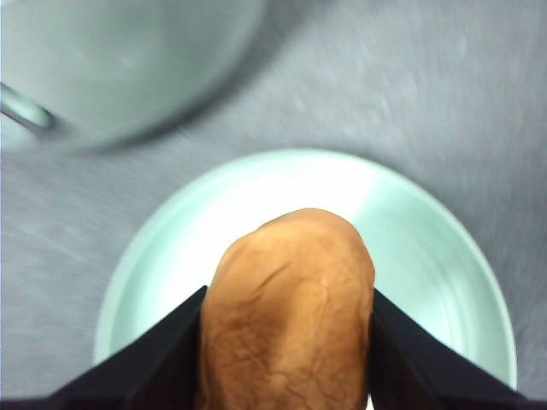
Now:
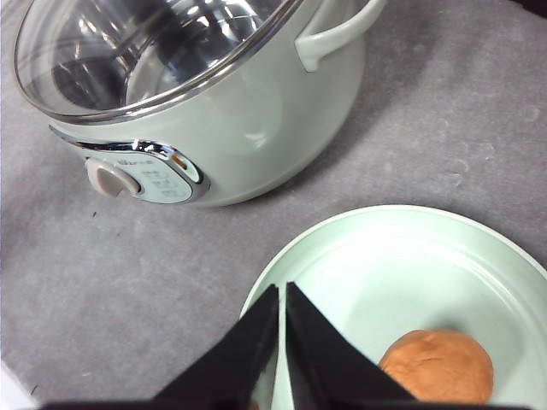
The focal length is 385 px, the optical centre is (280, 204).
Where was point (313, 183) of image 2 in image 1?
[208, 119]
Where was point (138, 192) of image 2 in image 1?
out of view
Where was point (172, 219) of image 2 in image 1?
[23, 165]
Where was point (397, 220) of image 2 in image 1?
[306, 168]
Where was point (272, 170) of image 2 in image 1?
[147, 101]
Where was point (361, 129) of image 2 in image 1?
[267, 51]
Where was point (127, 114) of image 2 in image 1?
out of view
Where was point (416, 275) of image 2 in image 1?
hidden
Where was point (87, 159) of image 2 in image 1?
out of view
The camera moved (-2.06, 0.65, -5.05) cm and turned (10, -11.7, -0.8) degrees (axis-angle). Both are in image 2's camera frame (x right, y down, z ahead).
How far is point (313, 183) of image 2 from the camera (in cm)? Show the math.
Same point in image 1: (208, 119)
Lens distortion: small
Corrected for the turn = (208, 119) rotated by (-10, 11.7, 0.8) degrees = (289, 188)
Disparity in x = 289 − 313 = -24 px
Pixels from centre = 289 − 280 = 9 px
Depth = (focal length × move right − pixels from centre × move ahead) ÷ disparity = (385 × (-2.06) − 9 × (-5.05)) ÷ (-24) = (-793.1 − (-45.45)) ÷ (-24) = -747.65 ÷ (-24) = 31.2 cm
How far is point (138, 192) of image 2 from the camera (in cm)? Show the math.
Same point in image 1: out of view, so can't triangulate
Estimated depth ≈ 28.2 cm
